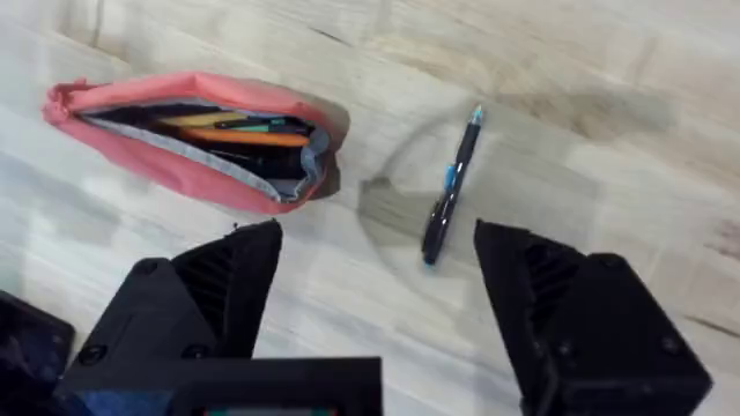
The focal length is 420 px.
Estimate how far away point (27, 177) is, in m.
0.437
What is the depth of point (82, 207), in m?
0.432
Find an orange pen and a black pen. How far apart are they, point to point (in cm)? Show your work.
Orange pen: at (237, 136), depth: about 34.3 cm
Black pen: at (450, 190), depth: about 36.3 cm
Gap in the image plane: about 18.1 cm
Depth gap = 36.3 - 34.3 = 2.0 cm
Distance = sqrt(gap in the image plane^2 + depth gap^2) = sqrt(18.1^2 + 2.0^2) = 18.2 cm
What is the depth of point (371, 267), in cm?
39.1
